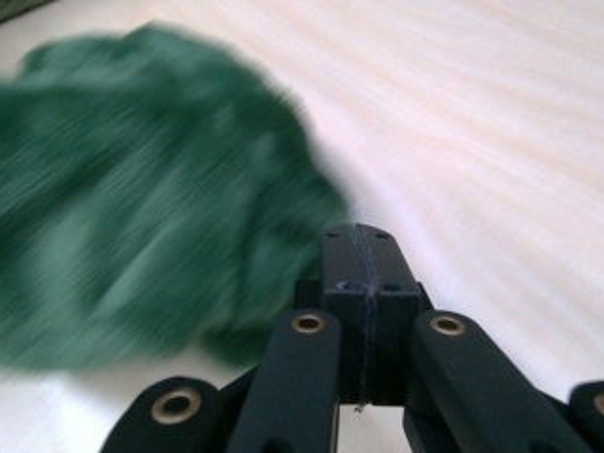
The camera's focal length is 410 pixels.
the plush @ x=102, y=218 observed depth: 12.1 cm
distance from pixel x=219, y=27 to the plush @ x=102, y=218: 19.0 cm
pixel x=38, y=202 distance from viewpoint: 12.1 cm
camera range to pixel x=393, y=208: 17.6 cm
